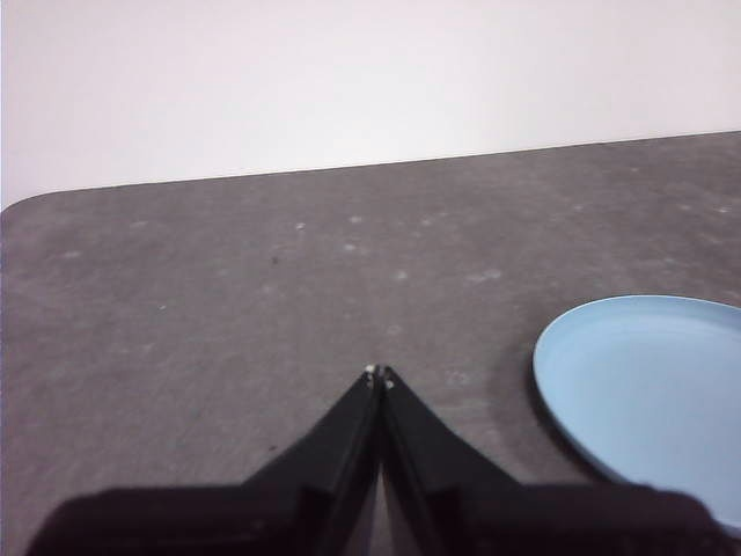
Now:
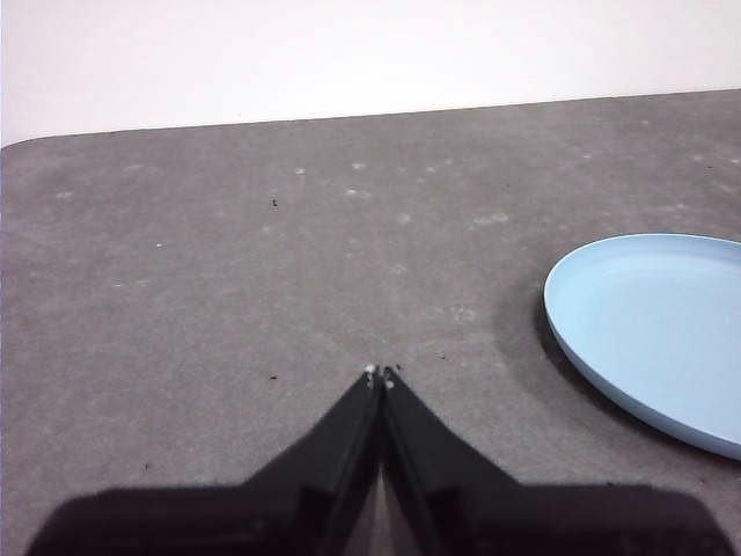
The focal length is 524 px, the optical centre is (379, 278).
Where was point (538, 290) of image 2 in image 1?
[530, 352]
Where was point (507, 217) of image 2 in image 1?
[500, 273]
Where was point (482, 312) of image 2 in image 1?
[475, 375]
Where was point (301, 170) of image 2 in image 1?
[301, 225]
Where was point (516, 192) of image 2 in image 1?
[509, 247]
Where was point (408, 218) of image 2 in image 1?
[404, 275]
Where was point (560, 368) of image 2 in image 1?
[551, 436]
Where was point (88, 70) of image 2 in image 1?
[96, 128]
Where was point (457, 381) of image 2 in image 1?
hidden
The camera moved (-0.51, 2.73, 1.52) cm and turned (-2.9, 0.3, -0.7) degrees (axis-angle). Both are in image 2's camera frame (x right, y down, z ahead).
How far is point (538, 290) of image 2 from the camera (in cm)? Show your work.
Match in image 1: (530, 352)
Lens distortion: small
With the camera's turn undone = (530, 352) rotated by (2.9, -0.3, 0.7) degrees = (525, 327)
Disparity in y = 327 − 290 = 37 px
Pixels from centre = 327 − 278 = 49 px
Depth = (focal length × move down − pixels from centre × move ahead) ÷ disparity = (524 × 2.73 − 49 × 1.52) ÷ 37 = (1430.52 − 74.48) ÷ 37 = 1356.04 ÷ 37 = 36.6 cm
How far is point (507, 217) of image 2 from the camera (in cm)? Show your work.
Match in image 1: (500, 273)
Lens distortion: small
With the camera's turn undone = (500, 273) rotated by (2.9, -0.3, 0.7) degrees = (498, 248)
Disparity in y = 248 − 217 = 31 px
Pixels from centre = 248 − 278 = -30 px
Depth = (focal length × move down − pixels from centre × move ahead) ÷ disparity = (524 × 2.73 − (-30) × 1.52) ÷ 31 = (1430.52 − (-45.6)) ÷ 31 = 1476.12 ÷ 31 = 47.6 cm
